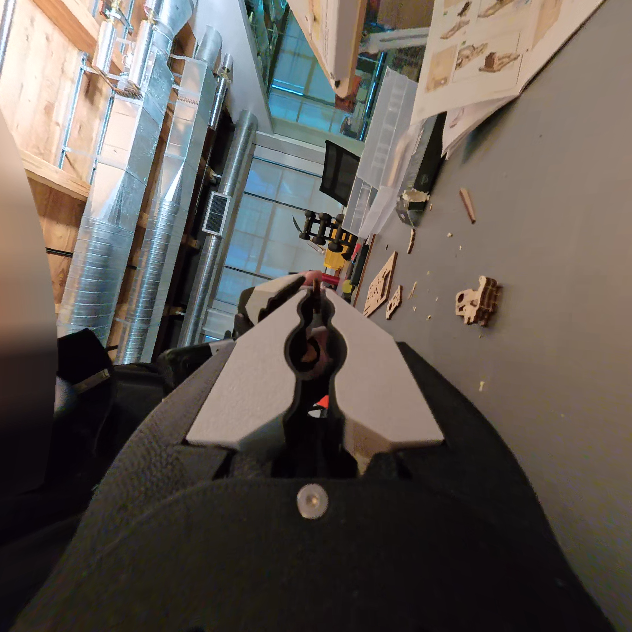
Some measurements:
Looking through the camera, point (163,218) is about 3.19m away.
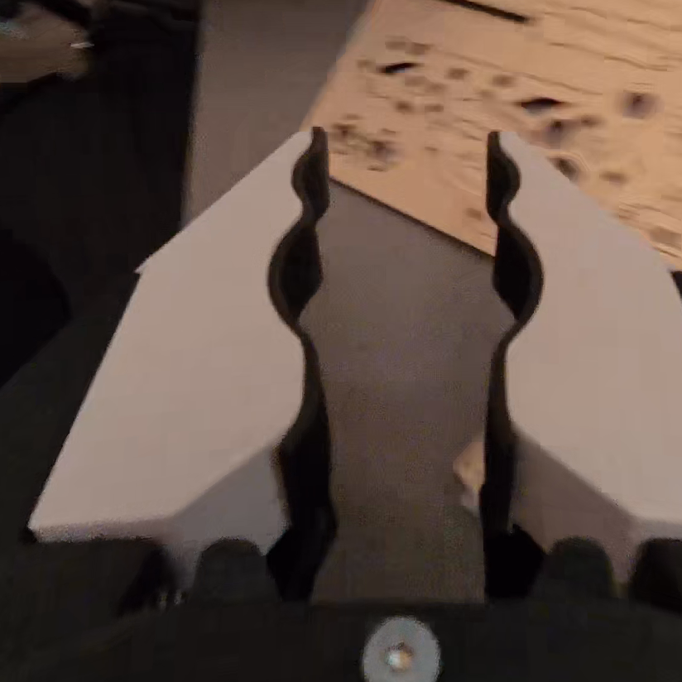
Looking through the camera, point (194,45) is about 0.31m away.
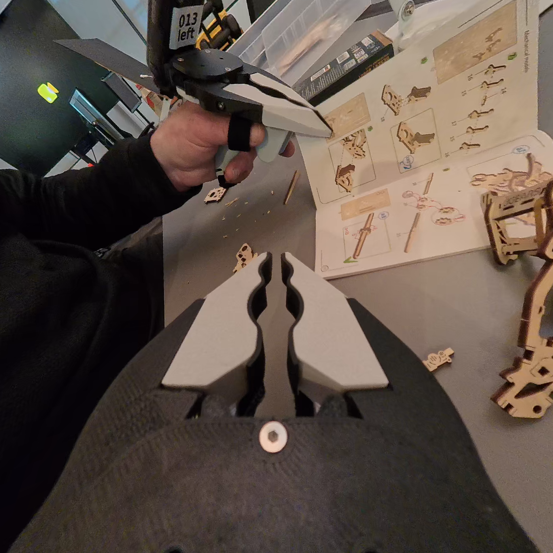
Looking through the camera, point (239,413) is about 0.17m away.
